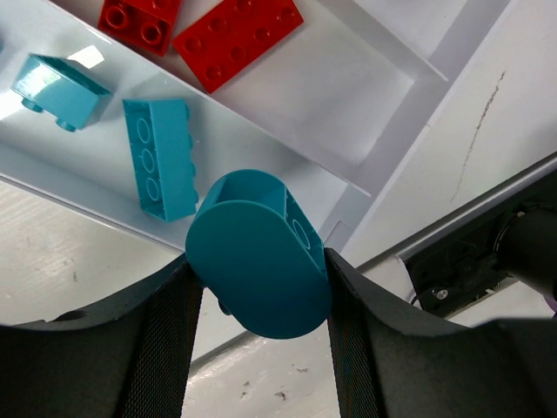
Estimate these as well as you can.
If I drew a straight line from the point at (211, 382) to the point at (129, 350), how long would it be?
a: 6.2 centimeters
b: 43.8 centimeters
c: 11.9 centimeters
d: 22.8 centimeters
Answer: d: 22.8 centimeters
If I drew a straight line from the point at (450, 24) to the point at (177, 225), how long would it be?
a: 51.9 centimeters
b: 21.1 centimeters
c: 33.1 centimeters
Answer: b: 21.1 centimeters
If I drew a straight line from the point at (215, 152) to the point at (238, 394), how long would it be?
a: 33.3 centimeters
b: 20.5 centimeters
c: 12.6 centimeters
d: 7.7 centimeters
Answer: b: 20.5 centimeters
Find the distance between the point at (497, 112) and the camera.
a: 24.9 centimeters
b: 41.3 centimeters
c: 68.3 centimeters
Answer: a: 24.9 centimeters
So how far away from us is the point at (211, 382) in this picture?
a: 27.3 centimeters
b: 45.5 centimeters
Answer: a: 27.3 centimeters
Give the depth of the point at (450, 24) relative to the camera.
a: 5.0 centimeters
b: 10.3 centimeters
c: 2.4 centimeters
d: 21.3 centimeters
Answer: d: 21.3 centimeters
